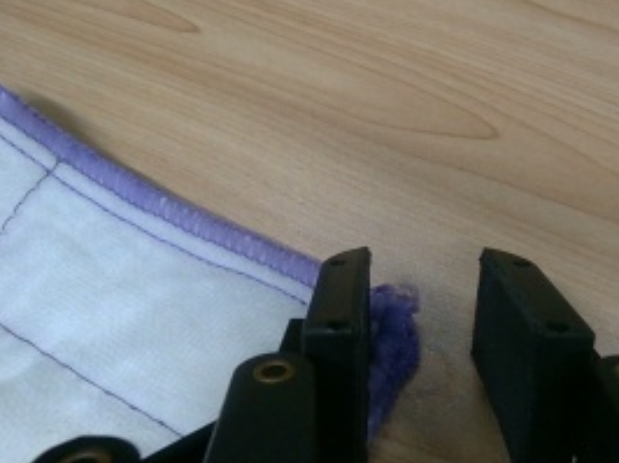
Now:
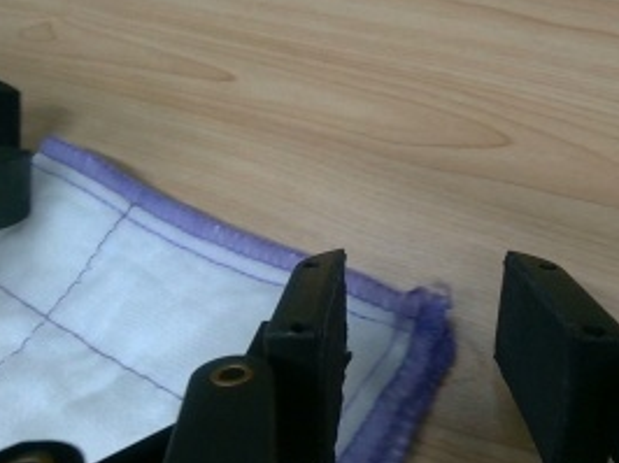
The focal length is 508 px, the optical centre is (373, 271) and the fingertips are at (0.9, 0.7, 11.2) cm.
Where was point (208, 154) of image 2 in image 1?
[162, 113]
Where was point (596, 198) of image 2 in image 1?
[583, 206]
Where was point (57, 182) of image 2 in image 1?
out of view
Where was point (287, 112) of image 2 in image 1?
[256, 76]
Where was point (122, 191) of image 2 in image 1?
[46, 143]
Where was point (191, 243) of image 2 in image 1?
[132, 214]
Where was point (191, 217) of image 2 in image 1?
[134, 184]
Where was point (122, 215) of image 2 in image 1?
[46, 172]
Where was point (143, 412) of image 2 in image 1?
[61, 408]
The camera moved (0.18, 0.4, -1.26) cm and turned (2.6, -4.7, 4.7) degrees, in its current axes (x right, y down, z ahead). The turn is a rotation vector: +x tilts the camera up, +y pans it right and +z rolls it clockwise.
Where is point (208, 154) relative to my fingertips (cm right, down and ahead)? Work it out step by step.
In image 1: (162, 113)
Lens distortion: small
Corrected for the turn = (162, 113) rotated by (-2.6, 4.7, -4.7) degrees = (201, 158)
Parallax in x = 201 − 208 = -7 px, too small to triangulate
Estimated depth ≈ 16.3 cm
Right of the camera = (x − centre x) × depth ÷ focal length = (208 − 373) × 16.3 ÷ 508 = -5.3 cm
Down from the camera = (y − centre y) × depth ÷ focal length = (154 − 271) × 16.3 ÷ 508 = -3.8 cm
From the fingertips = (right, down, depth) − fingertips = (-5.3, -3.8, 16.3) − (0.9, 0.7, 11.2) = (-6.2, -4.5, 5.1) cm
Is that point where the fingertips would close? no
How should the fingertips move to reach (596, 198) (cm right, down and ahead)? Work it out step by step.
In image 1: (583, 206)
Lens distortion: small
Corrected for the turn = (583, 206) rotated by (-2.6, 4.7, -4.7) degrees = (627, 208)
Parallax in x = 627 − 596 = 31 px
Pixels from centre = 627 − 373 = 254 px
Depth = (focal length × move right − pixels from centre × move ahead) ÷ parallax = (508 × 0.18 − 254 × (-1.26)) ÷ 31 = (91.44 − (-320.04)) ÷ 31 = 411.48 ÷ 31 = 13.3 cm
Right of the camera = (x − centre x) × depth ÷ focal length = (596 − 373) × 13.3 ÷ 508 = 5.8 cm
Down from the camera = (y − centre y) × depth ÷ focal length = (198 − 271) × 13.3 ÷ 508 = -1.9 cm
From the fingertips = (right, down, depth) − fingertips = (5.8, -1.9, 13.3) − (0.9, 0.7, 11.2) = (4.9, -2.6, 2.1) cm
Is that point where the fingertips would close? no
